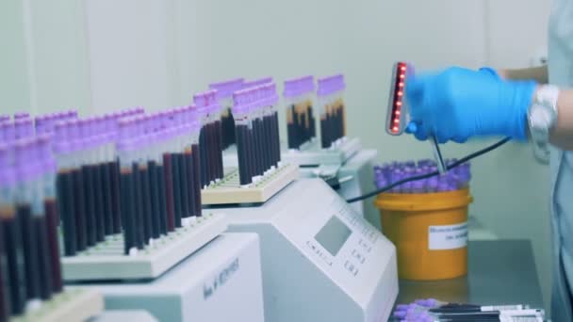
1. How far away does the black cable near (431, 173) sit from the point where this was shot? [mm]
1704mm.
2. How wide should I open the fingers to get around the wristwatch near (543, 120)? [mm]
32mm.
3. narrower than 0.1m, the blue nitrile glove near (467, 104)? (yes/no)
Yes.
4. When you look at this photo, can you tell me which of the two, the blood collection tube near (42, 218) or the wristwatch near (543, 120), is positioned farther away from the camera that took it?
The wristwatch.
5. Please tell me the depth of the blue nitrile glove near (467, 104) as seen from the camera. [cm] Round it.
142cm.
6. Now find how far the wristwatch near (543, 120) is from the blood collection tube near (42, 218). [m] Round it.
0.60m.
